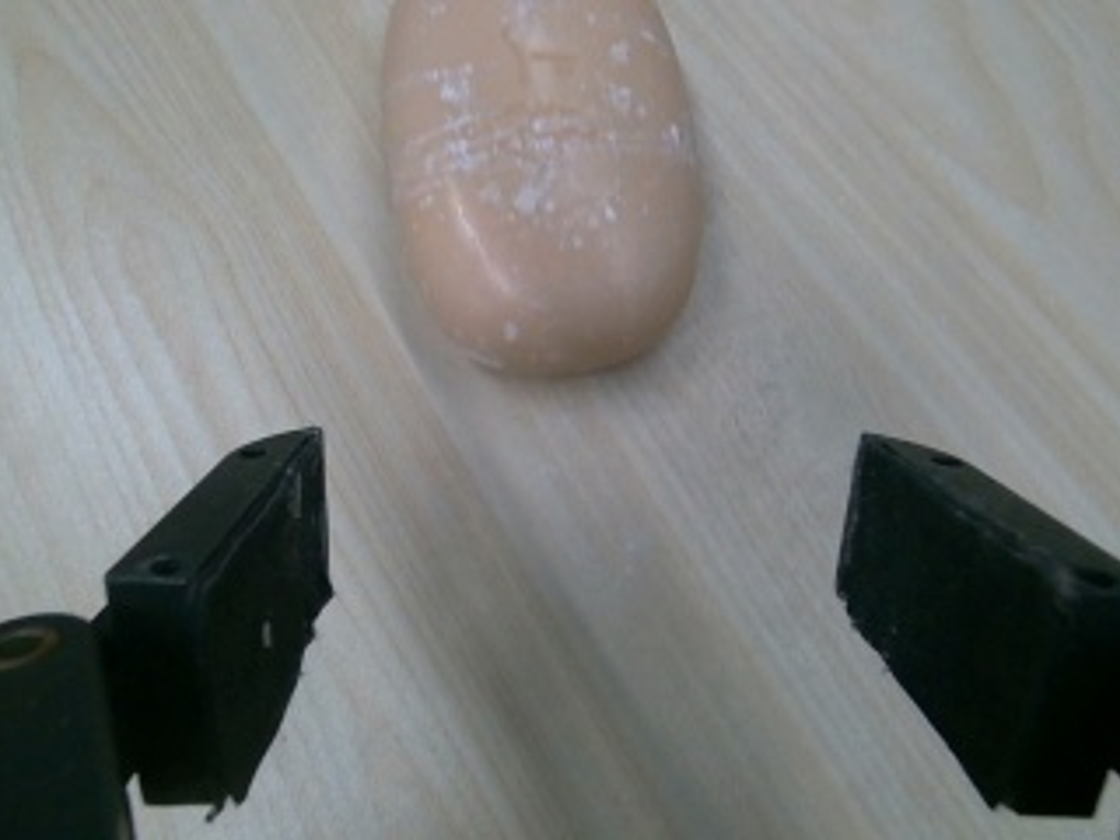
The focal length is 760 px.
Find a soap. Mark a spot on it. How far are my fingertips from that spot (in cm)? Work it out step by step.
Where the fingertips would meet: pixel (569, 478), depth ≈ 11.2 cm
Soap: pixel (540, 141), depth ≈ 13.2 cm
Forward = object depth − fingertip depth = 13.2 − 11.2 = 2.0 cm
Right of the fingertips ≈ -0.3 cm
Down from the fingertips ≈ -5.7 cm
Distance = √(forward² + right² + down²) = √(2.0² + (-0.3)² + (-5.7)²) = 6.0 cm
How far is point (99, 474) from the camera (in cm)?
14.8
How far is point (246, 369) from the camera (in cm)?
15.2
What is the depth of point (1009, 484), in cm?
14.6
